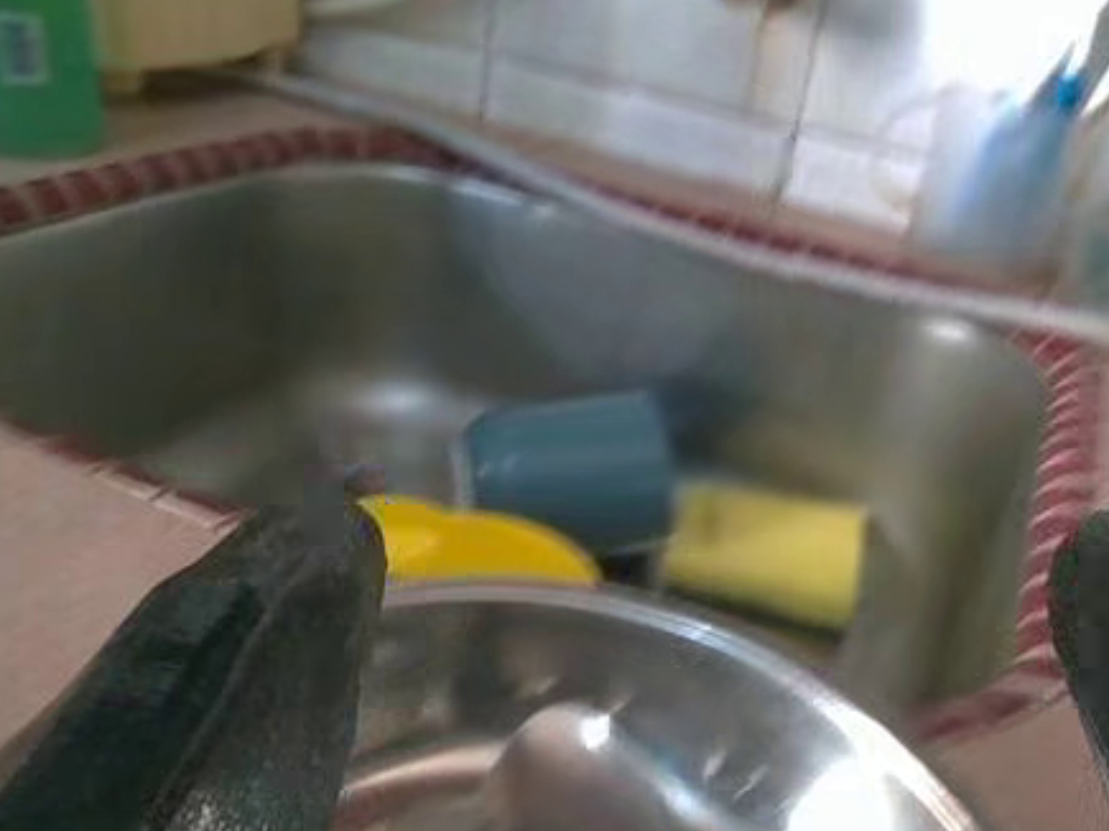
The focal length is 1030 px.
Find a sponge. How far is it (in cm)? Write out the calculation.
Pixel: (778, 554)
Opposite edges: (671, 537), (860, 569)
Span in pixels = sqrt((860 - 671)**2 + (569 - 537)**2) = 192 px
Actual span ~ 9.1 cm
Depth = focal length * actual span / span in pixels = 1030 * 9.1 / 192 = 48.8 cm
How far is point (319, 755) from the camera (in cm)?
8.4
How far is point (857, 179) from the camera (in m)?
0.540
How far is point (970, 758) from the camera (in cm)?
20.5
